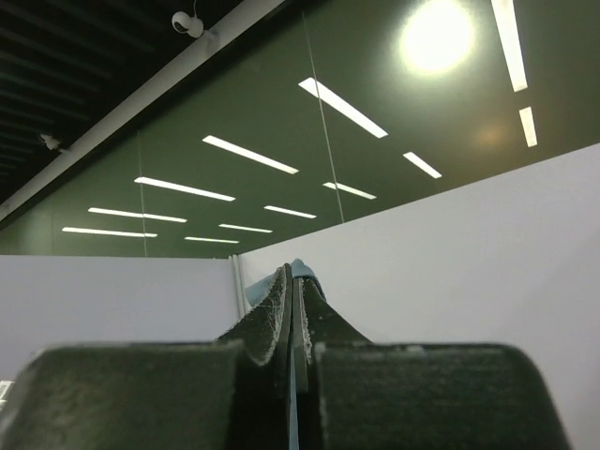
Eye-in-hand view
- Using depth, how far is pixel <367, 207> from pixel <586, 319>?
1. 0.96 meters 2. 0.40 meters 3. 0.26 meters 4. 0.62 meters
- 1
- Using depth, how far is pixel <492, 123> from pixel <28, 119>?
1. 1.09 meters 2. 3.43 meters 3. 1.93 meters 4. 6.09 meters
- 2
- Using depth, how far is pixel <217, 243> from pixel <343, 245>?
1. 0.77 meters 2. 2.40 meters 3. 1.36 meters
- 3
